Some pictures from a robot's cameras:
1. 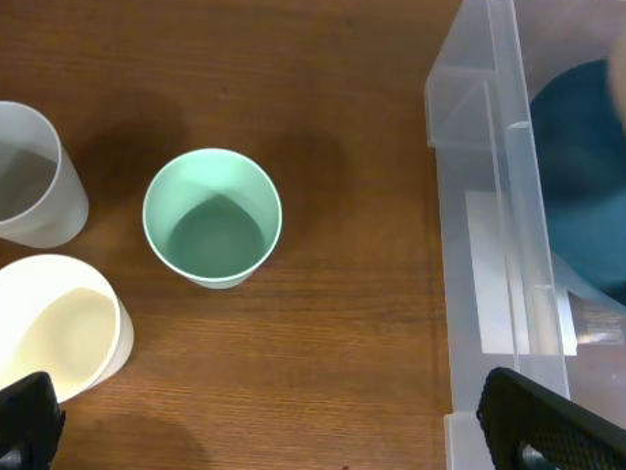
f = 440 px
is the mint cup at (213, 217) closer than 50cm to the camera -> yes
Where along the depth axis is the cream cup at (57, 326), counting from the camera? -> approximately 28.5cm
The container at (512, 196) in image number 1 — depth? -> approximately 22.9cm
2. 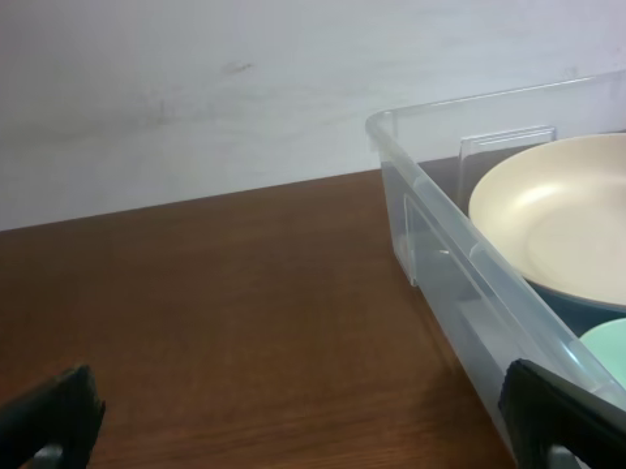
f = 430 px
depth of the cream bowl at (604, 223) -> approximately 38.0cm
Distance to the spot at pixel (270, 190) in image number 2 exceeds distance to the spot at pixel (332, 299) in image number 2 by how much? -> approximately 22.9cm
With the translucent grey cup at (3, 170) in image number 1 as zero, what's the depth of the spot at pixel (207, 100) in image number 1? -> approximately 7.2cm
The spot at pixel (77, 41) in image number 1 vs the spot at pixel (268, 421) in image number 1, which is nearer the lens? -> the spot at pixel (268, 421) in image number 1
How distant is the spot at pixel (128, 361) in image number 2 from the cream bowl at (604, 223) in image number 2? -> approximately 43.5cm
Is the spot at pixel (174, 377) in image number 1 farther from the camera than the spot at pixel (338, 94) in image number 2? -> no
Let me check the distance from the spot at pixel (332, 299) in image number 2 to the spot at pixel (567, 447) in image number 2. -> approximately 31.6cm
